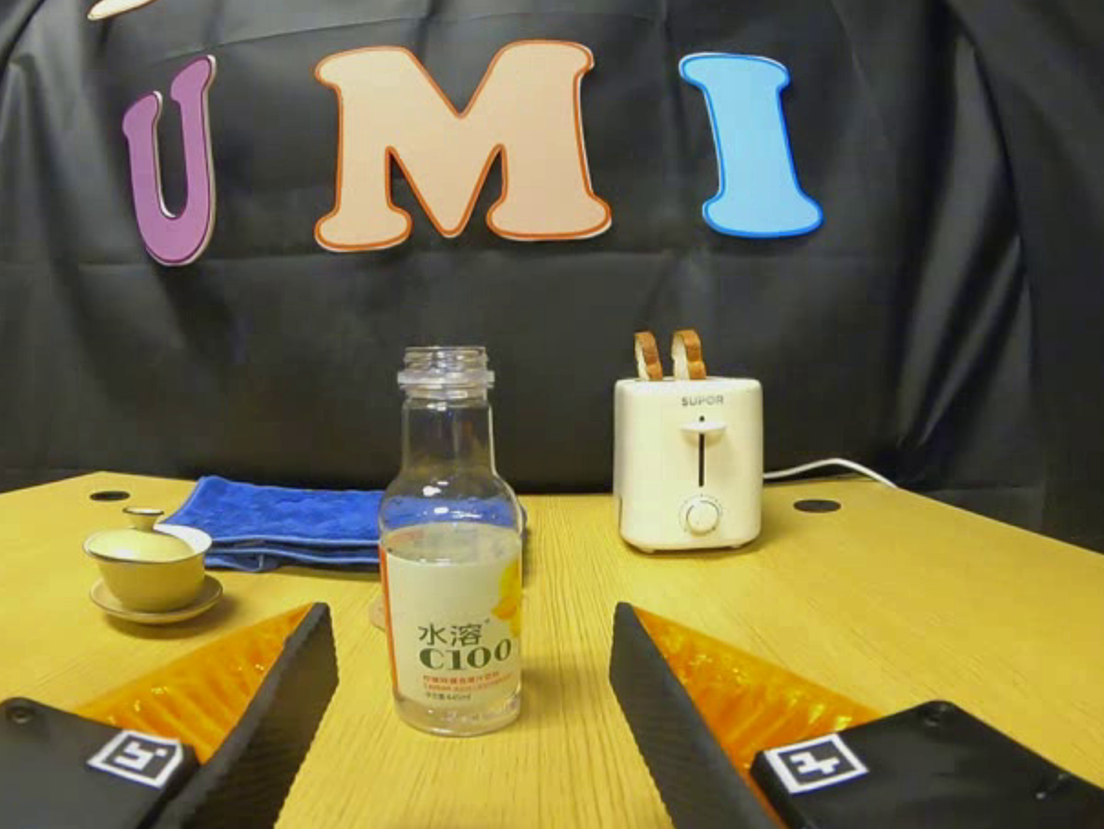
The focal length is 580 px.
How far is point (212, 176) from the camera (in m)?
0.670
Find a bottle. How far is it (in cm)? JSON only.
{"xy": [451, 556], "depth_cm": 21.7}
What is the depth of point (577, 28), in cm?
66.6
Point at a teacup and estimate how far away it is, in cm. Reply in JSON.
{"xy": [148, 570], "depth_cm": 29.3}
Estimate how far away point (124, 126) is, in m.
0.729
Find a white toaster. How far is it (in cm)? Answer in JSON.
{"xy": [690, 461], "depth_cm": 45.3}
